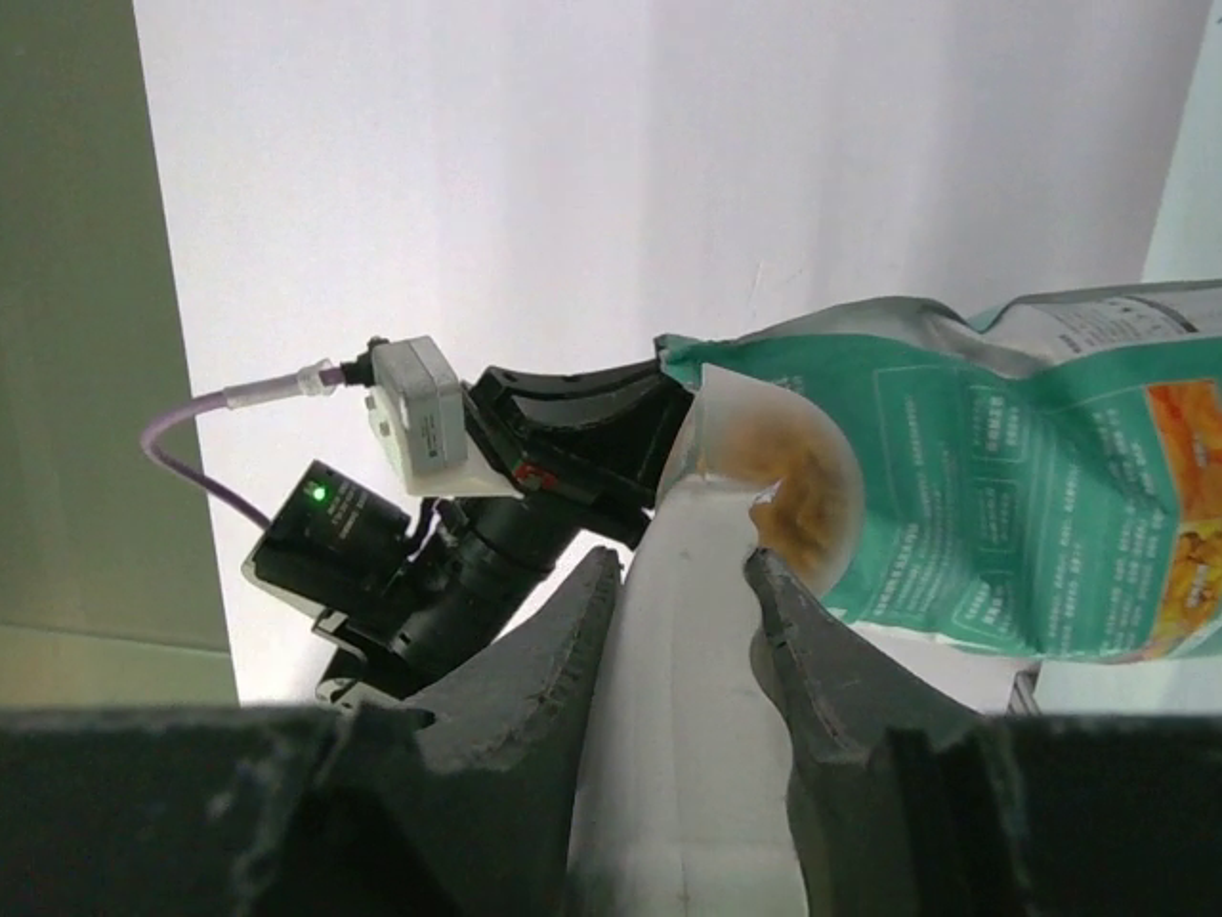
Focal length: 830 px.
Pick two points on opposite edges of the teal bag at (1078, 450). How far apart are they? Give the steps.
Actual size ≈ 16.4 cm
Endpoints: (1067, 293), (1093, 659)
Apparent size = √((1093 − 1067)² + (659 − 293)²) = 367 px
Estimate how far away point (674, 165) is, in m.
0.758
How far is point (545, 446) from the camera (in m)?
0.360
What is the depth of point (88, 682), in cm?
119.9
